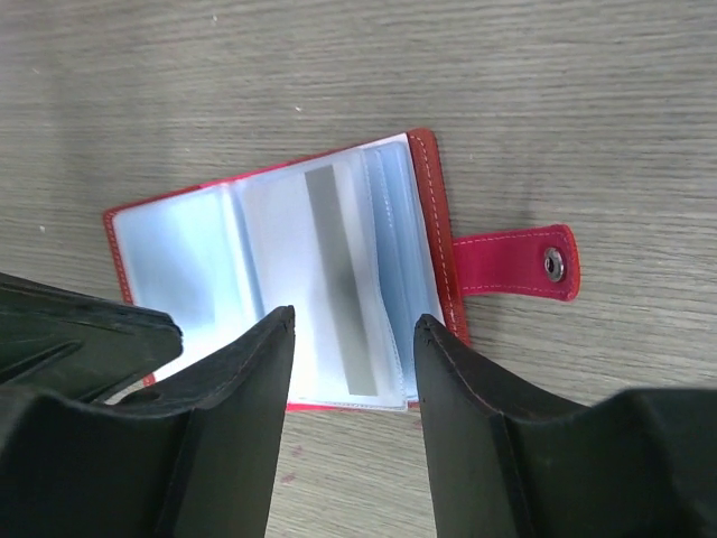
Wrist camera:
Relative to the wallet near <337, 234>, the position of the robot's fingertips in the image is lower.
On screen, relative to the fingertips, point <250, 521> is lower.
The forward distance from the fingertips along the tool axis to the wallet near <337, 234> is 3 cm.
